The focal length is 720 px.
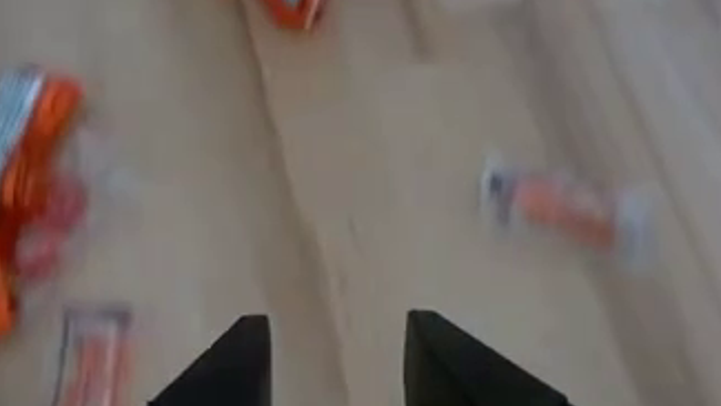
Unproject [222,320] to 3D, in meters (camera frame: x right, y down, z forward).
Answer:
(-0.053, 0.045, 0.269)

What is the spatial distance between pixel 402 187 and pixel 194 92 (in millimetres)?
97

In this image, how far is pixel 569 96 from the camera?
345 millimetres

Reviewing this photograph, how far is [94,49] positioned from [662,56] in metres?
0.264

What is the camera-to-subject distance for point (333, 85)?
321 millimetres

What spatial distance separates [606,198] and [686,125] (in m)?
0.062

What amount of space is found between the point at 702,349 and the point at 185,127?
0.227 meters

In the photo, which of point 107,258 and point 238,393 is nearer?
point 238,393

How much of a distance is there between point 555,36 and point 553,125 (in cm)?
4.8

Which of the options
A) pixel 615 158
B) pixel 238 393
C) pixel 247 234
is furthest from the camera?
pixel 615 158

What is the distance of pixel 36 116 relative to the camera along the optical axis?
0.265 m

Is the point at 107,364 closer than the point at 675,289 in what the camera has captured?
Yes

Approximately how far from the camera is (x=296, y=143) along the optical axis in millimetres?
305

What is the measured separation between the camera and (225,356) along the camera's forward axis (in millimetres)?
88

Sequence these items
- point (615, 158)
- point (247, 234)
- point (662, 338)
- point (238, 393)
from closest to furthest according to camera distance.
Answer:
point (238, 393) < point (247, 234) < point (662, 338) < point (615, 158)

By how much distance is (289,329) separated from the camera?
0.896ft

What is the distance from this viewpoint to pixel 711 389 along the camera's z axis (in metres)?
0.302

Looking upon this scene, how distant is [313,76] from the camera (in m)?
0.320

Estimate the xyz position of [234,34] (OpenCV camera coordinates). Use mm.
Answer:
(-57, -75, 320)

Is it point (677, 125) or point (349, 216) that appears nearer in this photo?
point (349, 216)

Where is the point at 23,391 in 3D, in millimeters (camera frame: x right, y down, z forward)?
(-120, 67, 241)

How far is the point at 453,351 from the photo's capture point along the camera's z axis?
91 millimetres

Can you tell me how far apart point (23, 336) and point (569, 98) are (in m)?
0.254
